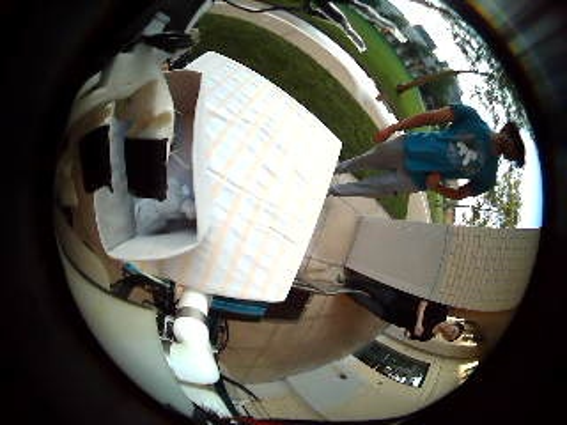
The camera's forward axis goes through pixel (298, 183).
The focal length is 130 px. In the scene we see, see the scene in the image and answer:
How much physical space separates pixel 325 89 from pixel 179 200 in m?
2.151

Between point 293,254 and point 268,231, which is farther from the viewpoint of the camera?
point 293,254

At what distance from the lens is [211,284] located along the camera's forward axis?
0.301m

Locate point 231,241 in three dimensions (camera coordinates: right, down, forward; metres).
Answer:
(-0.179, 0.126, 0.340)

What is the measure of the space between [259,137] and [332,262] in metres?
1.628

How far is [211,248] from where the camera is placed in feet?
1.024

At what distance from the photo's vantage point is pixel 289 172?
438 millimetres

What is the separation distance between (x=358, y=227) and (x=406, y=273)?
0.903 m

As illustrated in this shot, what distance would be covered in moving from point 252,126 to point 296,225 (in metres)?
0.355

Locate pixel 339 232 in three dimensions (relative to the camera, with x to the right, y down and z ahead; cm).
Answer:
(54.8, 45.5, 158.7)

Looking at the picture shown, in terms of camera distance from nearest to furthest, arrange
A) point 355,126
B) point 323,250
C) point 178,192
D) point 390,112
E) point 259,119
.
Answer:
point 178,192, point 259,119, point 323,250, point 355,126, point 390,112

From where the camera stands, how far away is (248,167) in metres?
0.372

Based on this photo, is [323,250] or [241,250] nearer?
[241,250]

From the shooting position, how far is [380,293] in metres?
1.280

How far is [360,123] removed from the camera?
1904 mm

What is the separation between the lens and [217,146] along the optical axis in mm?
325

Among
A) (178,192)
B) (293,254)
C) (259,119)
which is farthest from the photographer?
(293,254)

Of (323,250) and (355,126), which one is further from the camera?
(355,126)

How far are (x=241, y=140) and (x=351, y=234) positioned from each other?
5.823 feet

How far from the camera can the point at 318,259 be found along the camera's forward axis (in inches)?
55.76

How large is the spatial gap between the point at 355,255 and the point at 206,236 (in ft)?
5.922

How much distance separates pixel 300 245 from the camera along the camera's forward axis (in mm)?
452

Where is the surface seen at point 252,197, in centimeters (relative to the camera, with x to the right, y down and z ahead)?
(-12.4, 0.3, 37.5)
